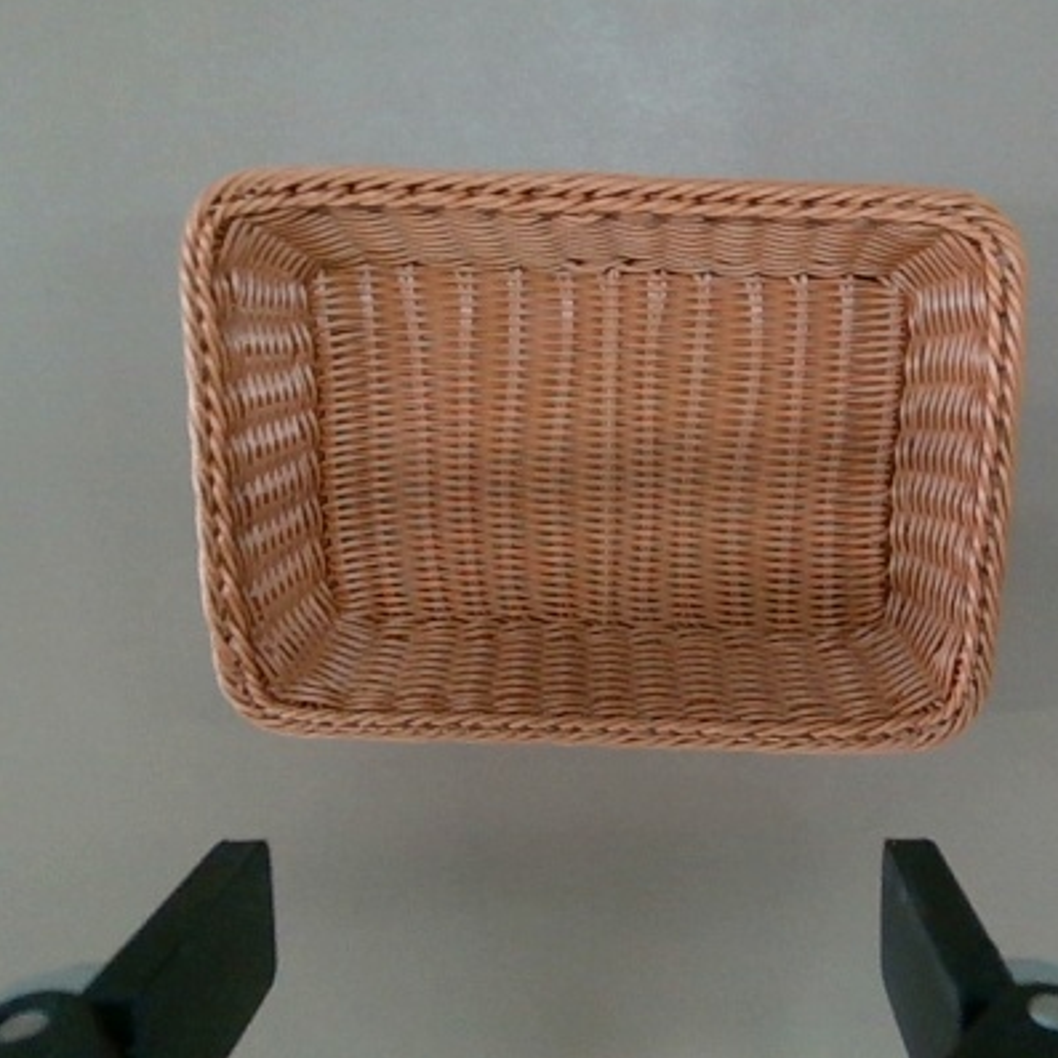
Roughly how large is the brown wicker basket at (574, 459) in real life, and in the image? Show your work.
Real size ≈ 34.1 cm
Opposite edges: (194, 447), (1009, 473)
Apparent size = √((1009 - 194)² + (473 - 447)²) = 815 px
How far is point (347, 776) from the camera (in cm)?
53.1
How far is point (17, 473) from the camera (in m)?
0.498
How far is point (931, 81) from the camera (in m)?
0.461
